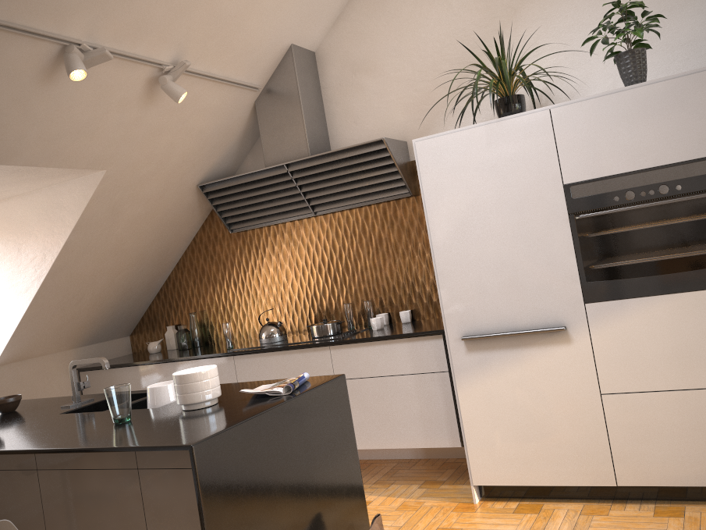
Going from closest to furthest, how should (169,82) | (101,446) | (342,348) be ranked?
(101,446), (169,82), (342,348)

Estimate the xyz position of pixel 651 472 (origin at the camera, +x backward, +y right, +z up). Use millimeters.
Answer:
(-3349, 1424, -990)

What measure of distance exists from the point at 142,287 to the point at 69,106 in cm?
216

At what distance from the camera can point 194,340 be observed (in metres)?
5.49

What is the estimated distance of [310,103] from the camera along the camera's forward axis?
4.73 m

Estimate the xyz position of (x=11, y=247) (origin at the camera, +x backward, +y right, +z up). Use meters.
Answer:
(-4.67, -2.31, 0.12)

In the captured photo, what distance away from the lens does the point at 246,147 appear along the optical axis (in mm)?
5154

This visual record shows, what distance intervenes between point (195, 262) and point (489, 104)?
265 cm

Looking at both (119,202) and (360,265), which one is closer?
(119,202)

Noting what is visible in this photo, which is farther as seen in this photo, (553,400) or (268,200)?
(268,200)

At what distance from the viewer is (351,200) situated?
15.7ft

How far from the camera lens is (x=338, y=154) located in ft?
14.8

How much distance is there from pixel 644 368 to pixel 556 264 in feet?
2.09

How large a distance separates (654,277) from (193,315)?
3517mm

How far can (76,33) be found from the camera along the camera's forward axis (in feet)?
10.9

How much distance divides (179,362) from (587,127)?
3159 mm

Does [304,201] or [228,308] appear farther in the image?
[228,308]

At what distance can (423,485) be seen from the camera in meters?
4.22

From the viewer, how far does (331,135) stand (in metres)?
4.89

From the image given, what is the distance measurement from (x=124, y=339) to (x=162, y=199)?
163cm

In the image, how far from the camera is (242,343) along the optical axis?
5.15m

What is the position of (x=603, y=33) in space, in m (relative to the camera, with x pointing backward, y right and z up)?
(-4.00, 1.47, 1.35)

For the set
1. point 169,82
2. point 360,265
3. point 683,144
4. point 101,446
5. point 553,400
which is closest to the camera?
point 101,446
